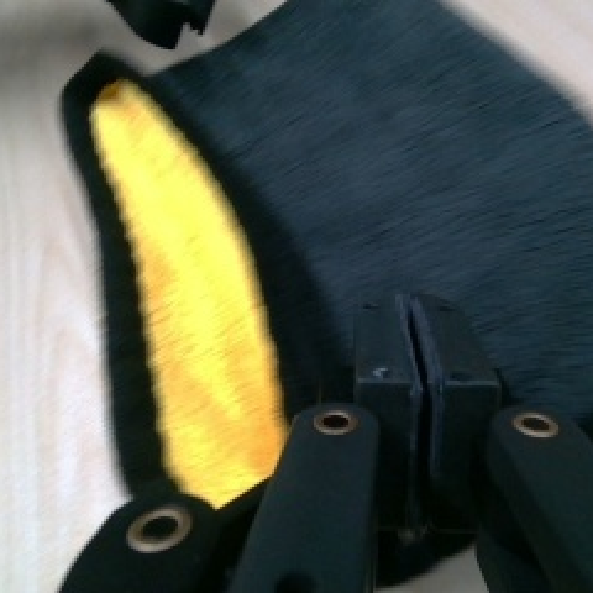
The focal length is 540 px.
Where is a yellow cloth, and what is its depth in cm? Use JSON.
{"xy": [203, 310], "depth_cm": 15.4}
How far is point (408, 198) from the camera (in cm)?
17.2
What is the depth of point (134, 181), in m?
0.19
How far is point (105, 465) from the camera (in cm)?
14.1
